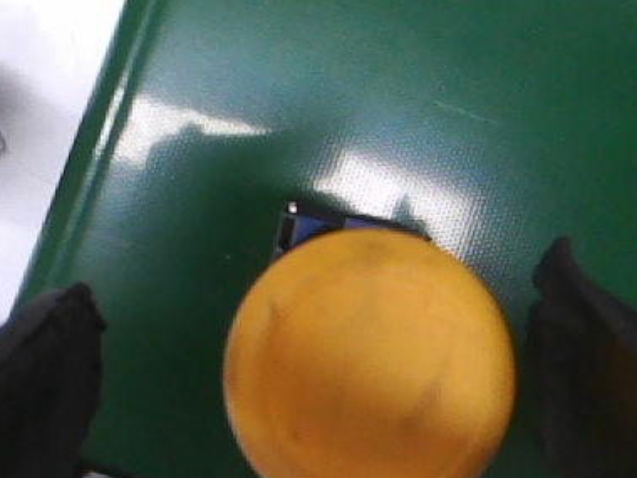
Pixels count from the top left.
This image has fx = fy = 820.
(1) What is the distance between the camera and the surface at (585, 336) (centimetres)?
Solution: 10.9
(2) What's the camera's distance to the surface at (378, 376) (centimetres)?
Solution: 12.3
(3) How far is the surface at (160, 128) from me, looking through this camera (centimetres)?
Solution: 17.6
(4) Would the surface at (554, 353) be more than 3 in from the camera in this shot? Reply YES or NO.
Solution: YES
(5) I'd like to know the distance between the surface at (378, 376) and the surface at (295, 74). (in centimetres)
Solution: 7.8
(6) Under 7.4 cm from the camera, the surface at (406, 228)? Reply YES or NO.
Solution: NO
